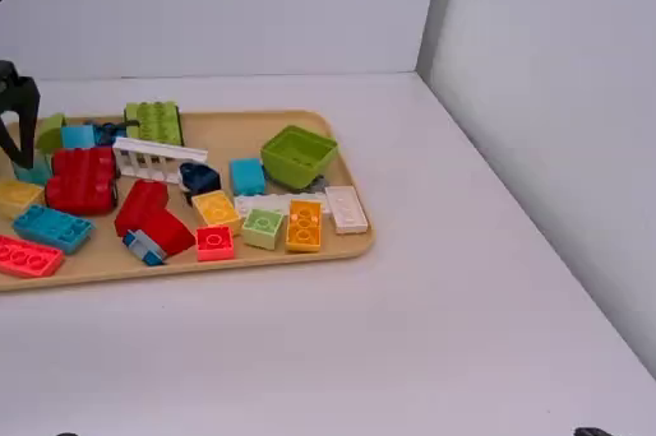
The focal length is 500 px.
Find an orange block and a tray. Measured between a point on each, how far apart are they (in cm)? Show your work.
Orange block: pixel (304, 231), depth: about 47.3 cm
Tray: pixel (230, 135), depth: about 61.2 cm
Gap in the image plane: about 16.2 cm
Depth gap = 61.2 - 47.3 = 13.9 cm
Distance = sqrt(gap in the image plane^2 + depth gap^2) = sqrt(16.2^2 + 13.9^2) = 21.3 cm
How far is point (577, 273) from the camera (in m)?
0.534
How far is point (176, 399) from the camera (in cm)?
36.8
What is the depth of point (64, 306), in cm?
41.5
